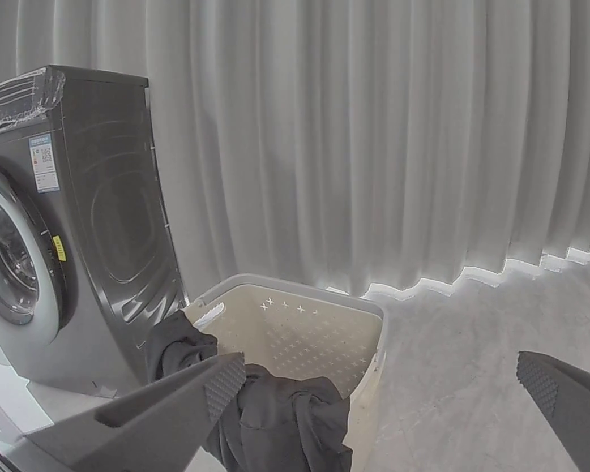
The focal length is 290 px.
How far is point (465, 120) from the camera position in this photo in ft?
2.679

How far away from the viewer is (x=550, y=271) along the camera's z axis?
102.0cm

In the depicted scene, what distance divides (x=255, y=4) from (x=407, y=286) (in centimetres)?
113.7

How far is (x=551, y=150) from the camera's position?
0.833 meters

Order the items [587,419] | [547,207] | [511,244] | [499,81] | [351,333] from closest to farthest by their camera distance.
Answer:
[587,419] → [351,333] → [499,81] → [547,207] → [511,244]

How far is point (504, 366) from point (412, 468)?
414 mm

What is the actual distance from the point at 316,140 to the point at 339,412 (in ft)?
2.555

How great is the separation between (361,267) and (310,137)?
0.484 m

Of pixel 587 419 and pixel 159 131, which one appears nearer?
pixel 587 419

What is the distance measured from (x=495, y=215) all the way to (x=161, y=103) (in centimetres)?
125.4

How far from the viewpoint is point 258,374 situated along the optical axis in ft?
1.479

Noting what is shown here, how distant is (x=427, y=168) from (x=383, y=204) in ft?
0.658

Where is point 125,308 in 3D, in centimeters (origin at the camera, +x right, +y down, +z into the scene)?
(-43.4, 18.5, 72.8)

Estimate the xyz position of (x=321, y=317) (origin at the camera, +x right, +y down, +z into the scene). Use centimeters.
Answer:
(5.2, 17.2, 61.6)

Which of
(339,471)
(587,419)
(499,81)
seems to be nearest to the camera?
(587,419)

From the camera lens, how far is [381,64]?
2.666 ft

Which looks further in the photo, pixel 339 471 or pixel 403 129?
pixel 403 129

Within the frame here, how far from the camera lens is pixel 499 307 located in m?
0.909

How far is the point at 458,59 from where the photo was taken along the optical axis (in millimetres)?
750

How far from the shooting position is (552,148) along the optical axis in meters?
0.829

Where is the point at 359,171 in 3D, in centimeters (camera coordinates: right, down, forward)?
(19.8, -20.3, 90.0)

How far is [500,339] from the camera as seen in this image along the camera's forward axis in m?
0.770

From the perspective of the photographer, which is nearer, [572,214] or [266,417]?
[266,417]
